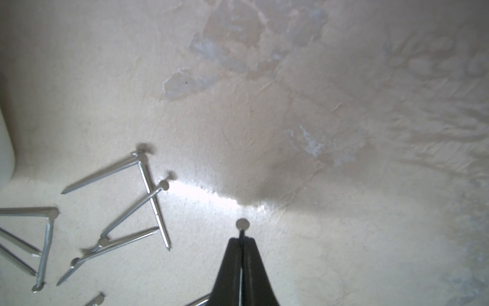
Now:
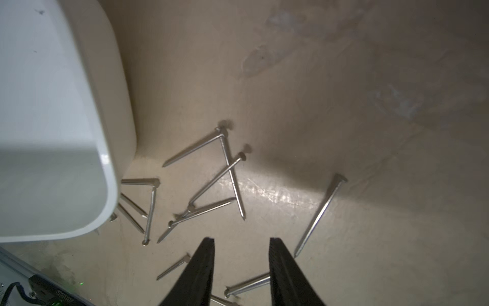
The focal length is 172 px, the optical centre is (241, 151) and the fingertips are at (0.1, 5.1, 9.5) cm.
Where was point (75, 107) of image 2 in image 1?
out of view
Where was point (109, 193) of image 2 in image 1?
out of view
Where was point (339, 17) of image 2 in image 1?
[260, 58]
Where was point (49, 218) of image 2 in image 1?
out of view
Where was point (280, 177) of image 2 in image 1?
[206, 204]
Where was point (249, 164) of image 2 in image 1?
[174, 191]
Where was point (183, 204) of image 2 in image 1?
[93, 236]
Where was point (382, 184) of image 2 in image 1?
[296, 210]
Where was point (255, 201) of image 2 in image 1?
[180, 230]
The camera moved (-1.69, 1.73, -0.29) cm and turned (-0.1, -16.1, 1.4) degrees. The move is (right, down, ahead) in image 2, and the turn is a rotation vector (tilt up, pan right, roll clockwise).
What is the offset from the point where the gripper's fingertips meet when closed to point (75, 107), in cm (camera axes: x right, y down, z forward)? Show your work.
Same point in image 1: out of view, so can't triangulate
Estimated depth ≈ 14.5 cm
Right of the camera ≈ -14.1 cm
Down from the camera ≈ -3.4 cm
From the fingertips = (right, down, depth) − fingertips = (-14.1, -3.4, 14.5) − (0.1, 5.1, 9.5) = (-14.2, -8.5, 5.0) cm
Between the fingers? no
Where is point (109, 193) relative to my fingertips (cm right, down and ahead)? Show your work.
Same point in image 1: out of view, so can't triangulate
Estimated depth ≈ 10.4 cm
Right of the camera = (x − centre x) × depth ÷ focal length = (109 − 241) × 10.4 ÷ 172 = -8.0 cm
Down from the camera = (y − centre y) × depth ÷ focal length = (193 − 151) × 10.4 ÷ 172 = 2.5 cm
From the fingertips = (right, down, depth) − fingertips = (-8.0, 2.5, 10.4) − (0.1, 5.1, 9.5) = (-8.1, -2.6, 0.9) cm
Between the fingers? no
